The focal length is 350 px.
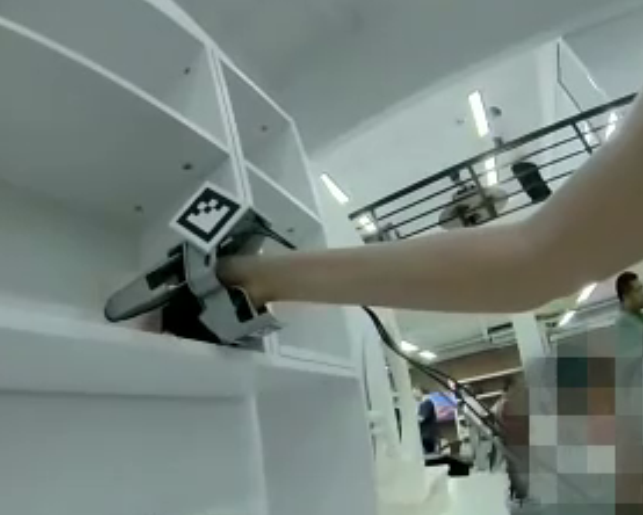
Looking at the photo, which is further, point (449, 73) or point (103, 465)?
point (449, 73)

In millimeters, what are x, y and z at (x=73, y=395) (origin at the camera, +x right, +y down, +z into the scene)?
(-323, 178, 359)

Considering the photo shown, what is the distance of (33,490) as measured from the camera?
0.833ft

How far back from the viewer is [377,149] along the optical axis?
20.086 ft

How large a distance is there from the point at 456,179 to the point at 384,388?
4210mm

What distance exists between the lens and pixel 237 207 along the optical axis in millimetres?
360

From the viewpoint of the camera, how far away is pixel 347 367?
628 mm

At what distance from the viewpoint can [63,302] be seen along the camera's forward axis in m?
0.406

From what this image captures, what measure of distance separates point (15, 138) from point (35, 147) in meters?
0.032

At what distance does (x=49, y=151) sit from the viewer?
387 mm

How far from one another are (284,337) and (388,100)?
5.290m

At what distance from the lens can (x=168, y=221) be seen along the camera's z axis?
55.4 centimetres

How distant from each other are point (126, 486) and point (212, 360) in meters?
0.271

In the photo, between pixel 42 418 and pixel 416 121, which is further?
pixel 416 121

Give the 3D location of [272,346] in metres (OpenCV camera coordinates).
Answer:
(-0.055, 0.107, 0.420)

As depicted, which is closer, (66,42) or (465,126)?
(66,42)

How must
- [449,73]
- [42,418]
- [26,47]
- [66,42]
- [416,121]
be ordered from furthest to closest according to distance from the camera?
[416,121]
[449,73]
[66,42]
[42,418]
[26,47]

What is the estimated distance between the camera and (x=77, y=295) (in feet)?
1.416

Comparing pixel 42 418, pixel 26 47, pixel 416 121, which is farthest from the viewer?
pixel 416 121

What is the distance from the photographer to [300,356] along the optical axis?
1.575 feet

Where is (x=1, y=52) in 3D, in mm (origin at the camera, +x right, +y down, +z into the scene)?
(-297, -245, 256)

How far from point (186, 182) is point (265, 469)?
0.590 m

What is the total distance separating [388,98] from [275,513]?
18.236 feet
